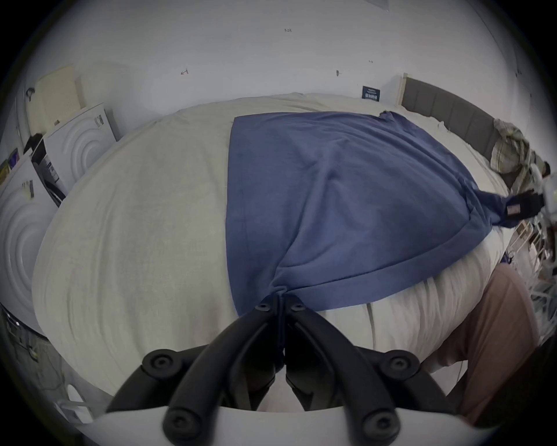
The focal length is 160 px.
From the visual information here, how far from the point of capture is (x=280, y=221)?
16.0 cm

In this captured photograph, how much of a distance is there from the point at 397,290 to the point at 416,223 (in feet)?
0.299

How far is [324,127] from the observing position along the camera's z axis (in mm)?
311

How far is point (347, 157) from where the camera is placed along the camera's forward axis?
230 mm

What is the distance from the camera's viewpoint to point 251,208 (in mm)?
172

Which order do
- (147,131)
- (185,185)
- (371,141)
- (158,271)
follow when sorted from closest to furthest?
(158,271), (185,185), (371,141), (147,131)

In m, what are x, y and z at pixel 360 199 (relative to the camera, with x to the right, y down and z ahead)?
(0.093, -0.027, 0.174)

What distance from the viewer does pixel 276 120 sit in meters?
0.339

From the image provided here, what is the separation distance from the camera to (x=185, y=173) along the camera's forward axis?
22.5cm

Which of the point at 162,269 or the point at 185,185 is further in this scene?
the point at 185,185

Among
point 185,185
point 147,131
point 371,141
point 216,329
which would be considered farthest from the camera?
point 147,131

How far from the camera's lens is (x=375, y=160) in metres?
0.228

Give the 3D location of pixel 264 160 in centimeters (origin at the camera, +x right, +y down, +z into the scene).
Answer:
(-2.2, -9.2, 23.1)

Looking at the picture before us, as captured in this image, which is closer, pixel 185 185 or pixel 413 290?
pixel 413 290

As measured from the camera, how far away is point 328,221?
0.515 feet

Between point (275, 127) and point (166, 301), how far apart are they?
347 mm

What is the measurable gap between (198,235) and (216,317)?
83mm

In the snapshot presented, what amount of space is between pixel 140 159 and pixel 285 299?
0.438 meters

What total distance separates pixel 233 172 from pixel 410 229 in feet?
0.772

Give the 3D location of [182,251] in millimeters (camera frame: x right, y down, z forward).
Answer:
(-95, 28, 143)

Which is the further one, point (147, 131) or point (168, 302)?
point (147, 131)

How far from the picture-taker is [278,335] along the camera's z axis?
0.084 meters

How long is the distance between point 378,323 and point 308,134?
1.016 feet
